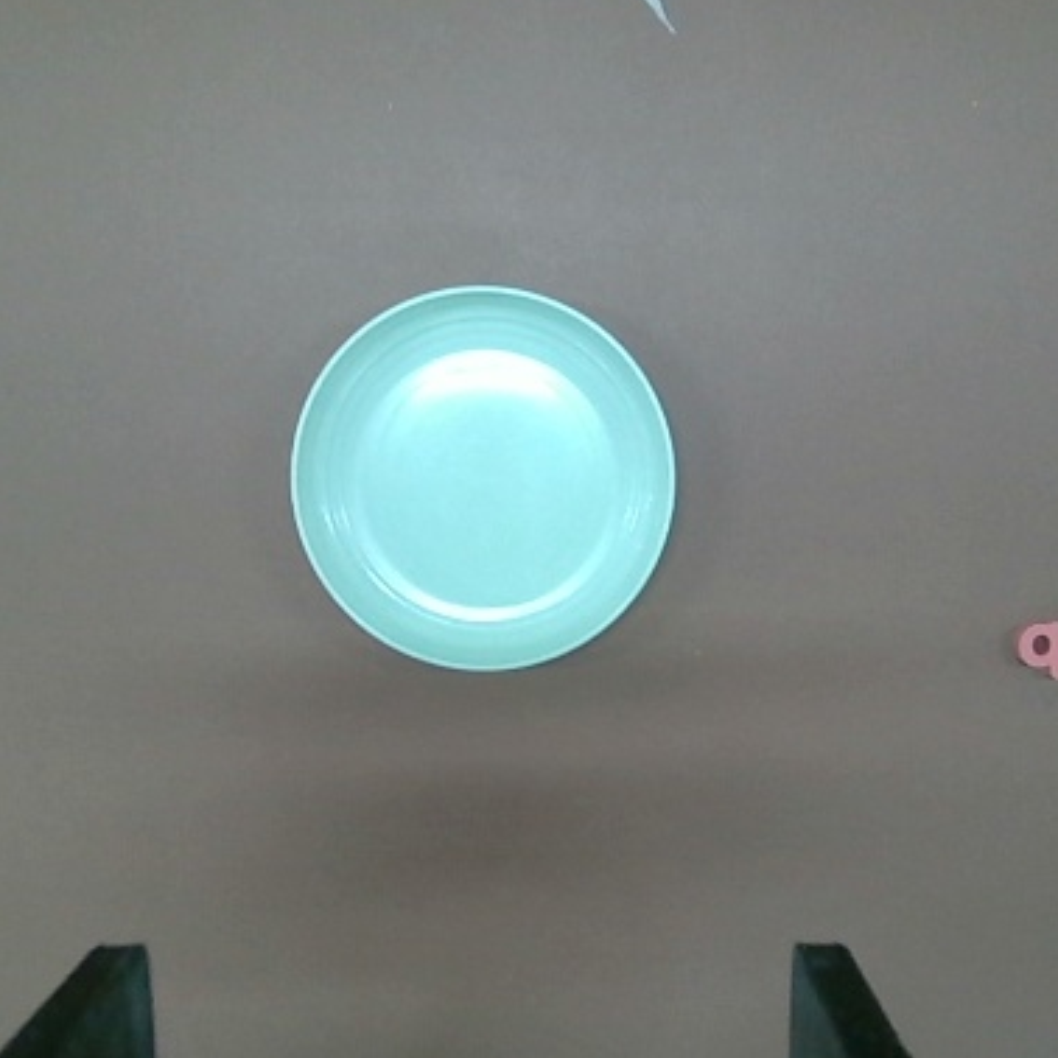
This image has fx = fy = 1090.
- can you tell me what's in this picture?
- a shiny turquoise plate sits on a plain grey-brown surface, with two dark gripper fingers at the bottom and a bit of something pink at the right edge.
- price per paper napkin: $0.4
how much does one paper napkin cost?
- one paper napkin costs $0.4.
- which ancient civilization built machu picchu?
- the inca
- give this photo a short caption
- round dish on a plain surface
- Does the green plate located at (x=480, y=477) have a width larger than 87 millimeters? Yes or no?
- Yes.
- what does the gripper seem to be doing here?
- possibly approaching a plate
